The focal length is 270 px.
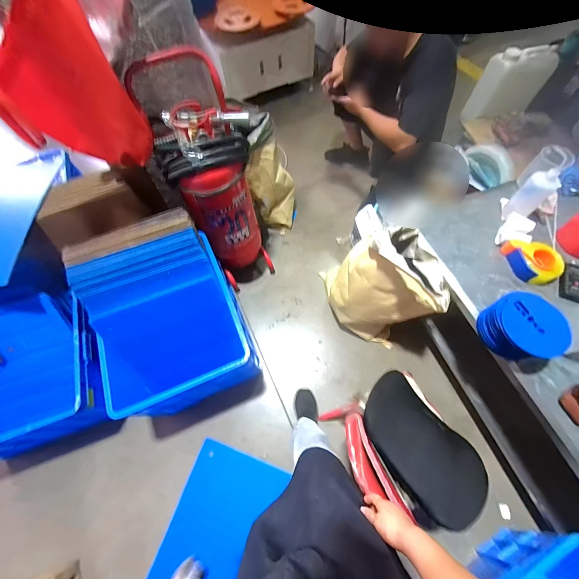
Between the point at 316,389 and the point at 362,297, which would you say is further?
the point at 316,389

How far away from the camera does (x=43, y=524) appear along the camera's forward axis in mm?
1150

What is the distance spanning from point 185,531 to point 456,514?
982 mm

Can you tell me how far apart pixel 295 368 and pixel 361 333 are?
1.171 ft

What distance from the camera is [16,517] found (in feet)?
3.905

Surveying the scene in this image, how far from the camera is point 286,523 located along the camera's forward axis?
2.015 feet

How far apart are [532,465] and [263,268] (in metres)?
1.610

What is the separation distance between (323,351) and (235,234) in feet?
2.235

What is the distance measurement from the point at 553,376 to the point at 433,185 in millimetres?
927

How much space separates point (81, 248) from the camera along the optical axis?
91.4cm

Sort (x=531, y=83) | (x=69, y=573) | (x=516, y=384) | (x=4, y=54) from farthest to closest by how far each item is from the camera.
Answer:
1. (x=531, y=83)
2. (x=69, y=573)
3. (x=516, y=384)
4. (x=4, y=54)

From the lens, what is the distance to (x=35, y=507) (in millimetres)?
1214

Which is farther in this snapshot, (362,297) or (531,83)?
(531,83)

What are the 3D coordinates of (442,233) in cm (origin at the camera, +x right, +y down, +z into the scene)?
(58.5, -21.3, 103.5)

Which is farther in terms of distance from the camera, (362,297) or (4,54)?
(362,297)

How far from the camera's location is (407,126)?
4.336 ft

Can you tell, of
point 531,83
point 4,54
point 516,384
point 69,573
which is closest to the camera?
point 4,54

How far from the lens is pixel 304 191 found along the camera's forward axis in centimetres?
164.7

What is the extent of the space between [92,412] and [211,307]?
1.809ft

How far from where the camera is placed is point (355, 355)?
128.4 centimetres

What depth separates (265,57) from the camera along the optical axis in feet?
5.950

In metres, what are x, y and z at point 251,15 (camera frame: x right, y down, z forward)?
(-0.227, -1.628, 1.610)

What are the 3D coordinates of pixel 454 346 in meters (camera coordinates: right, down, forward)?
(1.002, 0.348, 1.649)
